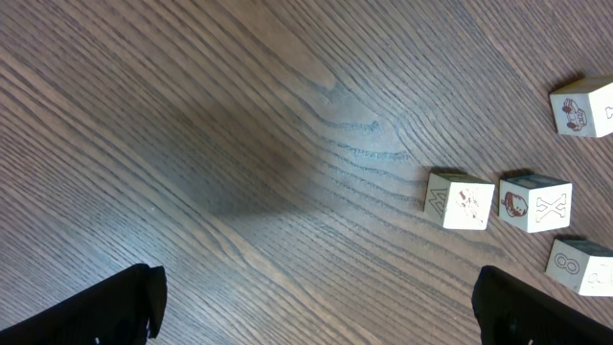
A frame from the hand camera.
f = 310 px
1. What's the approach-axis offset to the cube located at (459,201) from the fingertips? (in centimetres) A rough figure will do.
10 cm
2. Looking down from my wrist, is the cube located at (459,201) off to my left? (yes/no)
no
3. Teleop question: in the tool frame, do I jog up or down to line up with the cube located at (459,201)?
down
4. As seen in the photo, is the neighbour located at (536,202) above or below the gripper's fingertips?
above
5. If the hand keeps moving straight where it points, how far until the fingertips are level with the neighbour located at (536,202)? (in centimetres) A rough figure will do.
10 cm
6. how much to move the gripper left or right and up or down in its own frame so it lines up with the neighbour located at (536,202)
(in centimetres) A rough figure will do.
15 cm right, 3 cm down
